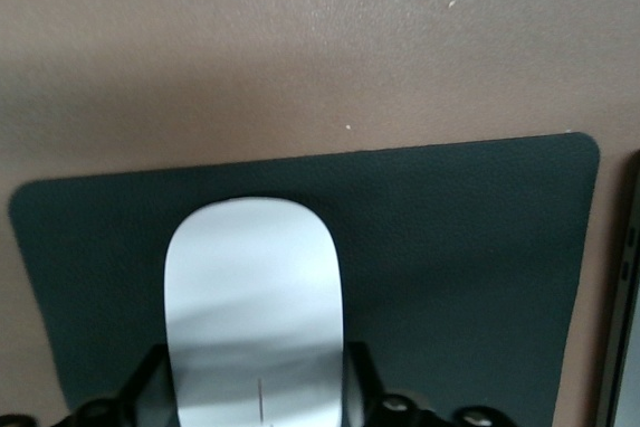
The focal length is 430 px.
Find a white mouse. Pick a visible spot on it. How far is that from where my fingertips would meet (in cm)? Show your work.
Where the fingertips would meet: pixel (261, 362), depth ≈ 16.4 cm
White mouse: pixel (254, 288), depth ≈ 13.5 cm
Forward = object depth - fingertip depth = 13.5 - 16.4 = -2.9 cm
Right of the fingertips ≈ 0.0 cm
Down from the fingertips ≈ -3.4 cm
Distance = sqrt(forward^2 + right^2 + down^2) = sqrt((-2.9)^2 + 0.0^2 + (-3.4)^2) = 4.5 cm
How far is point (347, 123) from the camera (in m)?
0.15
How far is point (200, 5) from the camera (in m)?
0.13
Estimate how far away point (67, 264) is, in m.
0.15
